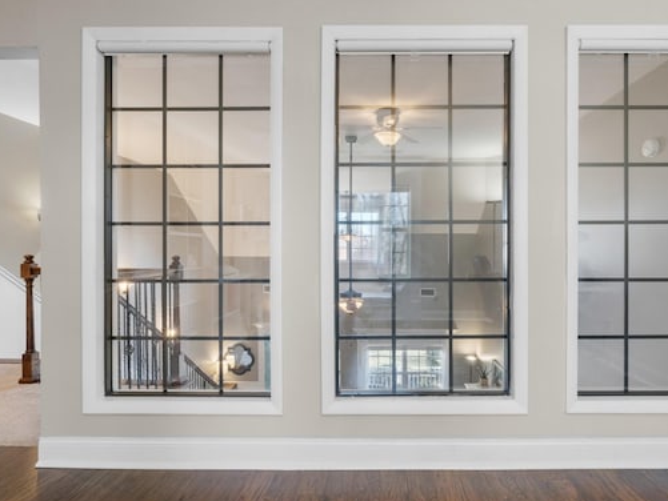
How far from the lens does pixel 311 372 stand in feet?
7.75

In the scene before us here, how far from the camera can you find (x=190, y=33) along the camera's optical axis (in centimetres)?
238

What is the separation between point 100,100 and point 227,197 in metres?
0.81

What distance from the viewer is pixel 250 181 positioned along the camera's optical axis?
2.48m

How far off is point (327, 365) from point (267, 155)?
1.16 meters

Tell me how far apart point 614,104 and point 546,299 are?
111cm

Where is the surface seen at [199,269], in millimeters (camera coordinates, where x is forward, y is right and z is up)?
(2528, -726, -105)

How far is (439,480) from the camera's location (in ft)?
7.18

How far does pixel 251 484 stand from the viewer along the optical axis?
2.22m

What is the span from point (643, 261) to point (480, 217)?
91 centimetres

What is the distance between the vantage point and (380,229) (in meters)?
2.42

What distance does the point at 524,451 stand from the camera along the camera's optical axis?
2261 millimetres

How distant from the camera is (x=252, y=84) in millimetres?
2467

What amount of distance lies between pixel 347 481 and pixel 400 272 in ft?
3.51

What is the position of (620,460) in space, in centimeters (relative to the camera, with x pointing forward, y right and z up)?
(222, 147, -108)

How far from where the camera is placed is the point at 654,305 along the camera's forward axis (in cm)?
232

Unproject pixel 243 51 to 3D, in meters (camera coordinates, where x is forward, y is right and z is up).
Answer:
(2.39, -0.46, 1.04)

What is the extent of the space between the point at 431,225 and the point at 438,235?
0.20ft
